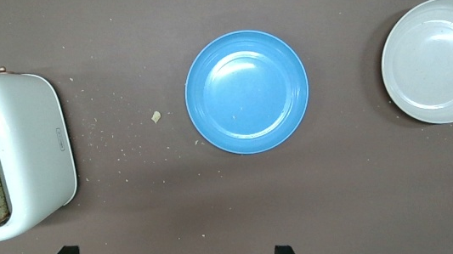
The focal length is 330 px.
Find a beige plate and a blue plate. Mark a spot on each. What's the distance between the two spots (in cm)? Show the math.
Beige plate: at (431, 60), depth ≈ 51.8 cm
Blue plate: at (247, 91), depth ≈ 54.7 cm
Offset in the image plane ≈ 29.1 cm
Depth offset = 54.7 − 51.8 = 2.9 cm
Straight-line distance = √(offset in the image plane² + depth offset²) = √(29.1² + 2.9²) = 29.2 cm
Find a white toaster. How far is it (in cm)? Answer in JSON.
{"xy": [27, 142], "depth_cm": 43.7}
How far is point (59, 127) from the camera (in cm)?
53.3
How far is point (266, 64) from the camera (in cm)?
53.9
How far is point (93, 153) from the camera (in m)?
0.573
